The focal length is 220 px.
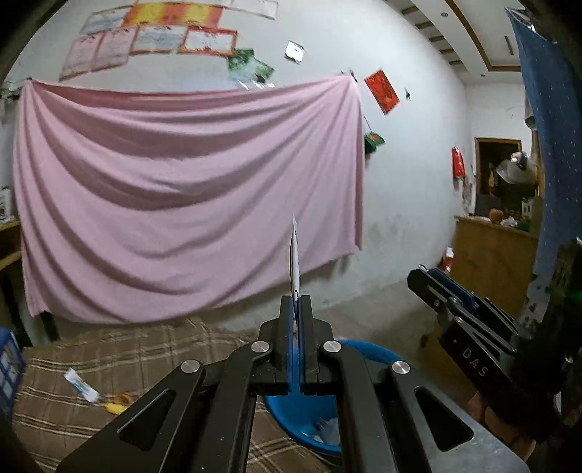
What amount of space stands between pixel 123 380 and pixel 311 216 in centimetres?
101.9

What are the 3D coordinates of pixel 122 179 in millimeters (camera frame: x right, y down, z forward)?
(-640, -251, 636)

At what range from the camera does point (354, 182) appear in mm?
1181

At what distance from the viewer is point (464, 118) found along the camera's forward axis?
7.627 feet

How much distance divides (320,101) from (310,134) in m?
0.23

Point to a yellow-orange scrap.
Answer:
(118, 402)

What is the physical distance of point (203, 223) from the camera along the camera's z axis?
2.838ft

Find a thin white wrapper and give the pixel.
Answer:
[295,262]

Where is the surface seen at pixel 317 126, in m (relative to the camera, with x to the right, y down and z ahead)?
(0.135, -0.626, 1.047)

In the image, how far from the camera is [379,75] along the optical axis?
124.9 centimetres

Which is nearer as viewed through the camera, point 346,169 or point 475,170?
point 346,169

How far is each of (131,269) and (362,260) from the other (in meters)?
1.35

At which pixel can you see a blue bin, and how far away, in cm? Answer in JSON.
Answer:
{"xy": [302, 411], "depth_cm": 41.2}

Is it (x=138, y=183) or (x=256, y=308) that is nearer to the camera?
(x=138, y=183)

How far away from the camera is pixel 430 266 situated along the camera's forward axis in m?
2.15

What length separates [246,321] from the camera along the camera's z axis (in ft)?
3.73

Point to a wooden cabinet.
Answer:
(491, 258)

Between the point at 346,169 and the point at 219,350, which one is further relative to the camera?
the point at 346,169

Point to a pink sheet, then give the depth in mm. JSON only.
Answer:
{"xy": [182, 200], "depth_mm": 802}

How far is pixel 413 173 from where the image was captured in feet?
5.37

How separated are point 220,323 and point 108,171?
880mm

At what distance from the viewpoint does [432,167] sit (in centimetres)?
181.7
